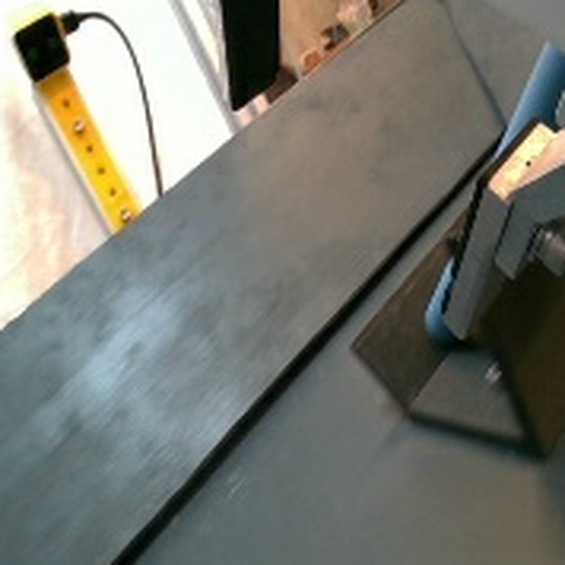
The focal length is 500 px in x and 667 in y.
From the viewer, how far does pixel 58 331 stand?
1.387ft

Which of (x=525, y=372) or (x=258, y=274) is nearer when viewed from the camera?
(x=525, y=372)

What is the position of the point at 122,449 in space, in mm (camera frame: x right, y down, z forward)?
(-115, 91, 367)

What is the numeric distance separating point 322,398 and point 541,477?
17.4 centimetres

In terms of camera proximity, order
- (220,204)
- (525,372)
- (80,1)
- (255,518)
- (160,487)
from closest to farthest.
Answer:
1. (525,372)
2. (255,518)
3. (160,487)
4. (220,204)
5. (80,1)

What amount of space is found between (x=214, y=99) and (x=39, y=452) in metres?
0.364

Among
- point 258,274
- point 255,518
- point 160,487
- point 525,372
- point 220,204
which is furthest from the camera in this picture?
point 220,204

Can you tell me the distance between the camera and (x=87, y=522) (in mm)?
345

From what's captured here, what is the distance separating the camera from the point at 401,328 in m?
0.267

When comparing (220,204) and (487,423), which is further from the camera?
(220,204)

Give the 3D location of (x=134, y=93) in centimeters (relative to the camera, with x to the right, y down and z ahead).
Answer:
(-16.7, -16.1, 57.4)

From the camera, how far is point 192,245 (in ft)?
1.485

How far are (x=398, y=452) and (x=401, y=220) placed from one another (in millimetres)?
234

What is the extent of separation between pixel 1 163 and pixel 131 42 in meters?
0.171

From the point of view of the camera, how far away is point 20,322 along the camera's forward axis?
0.432m

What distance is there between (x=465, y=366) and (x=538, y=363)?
2.52 inches

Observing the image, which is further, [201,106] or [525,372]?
[201,106]

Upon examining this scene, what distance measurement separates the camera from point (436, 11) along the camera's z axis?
60.1cm

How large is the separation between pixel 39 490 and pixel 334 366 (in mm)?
218

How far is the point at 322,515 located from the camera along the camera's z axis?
0.802 feet

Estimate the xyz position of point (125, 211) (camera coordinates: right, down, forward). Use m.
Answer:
(-0.163, -0.056, 0.530)

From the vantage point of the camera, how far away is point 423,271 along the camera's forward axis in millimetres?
283

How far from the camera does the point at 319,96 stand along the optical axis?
53.7 centimetres
